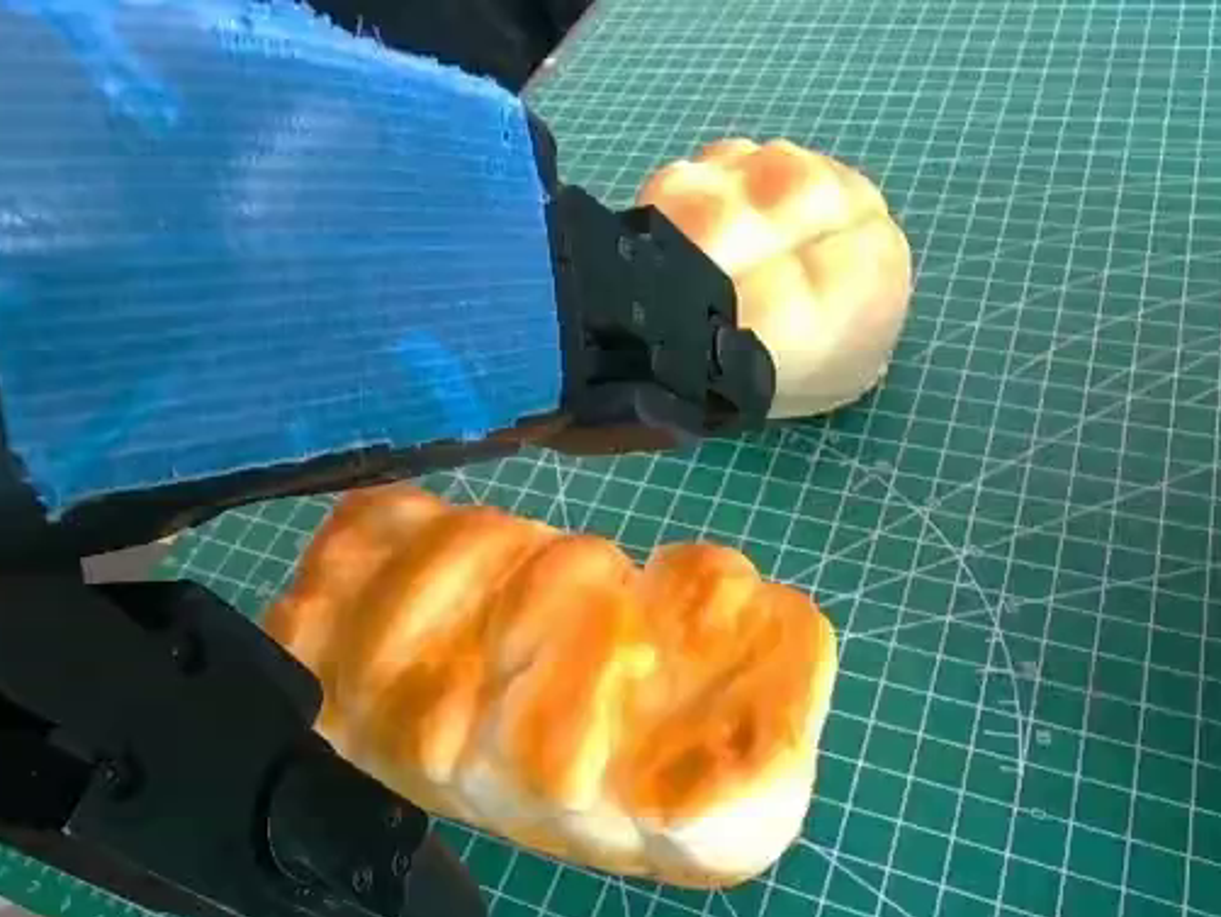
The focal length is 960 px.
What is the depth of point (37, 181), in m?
0.053
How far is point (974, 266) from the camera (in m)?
0.268
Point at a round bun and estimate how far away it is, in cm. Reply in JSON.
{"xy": [799, 256], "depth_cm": 22.0}
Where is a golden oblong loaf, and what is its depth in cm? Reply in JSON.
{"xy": [567, 692], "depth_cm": 16.0}
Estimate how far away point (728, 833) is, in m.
0.151
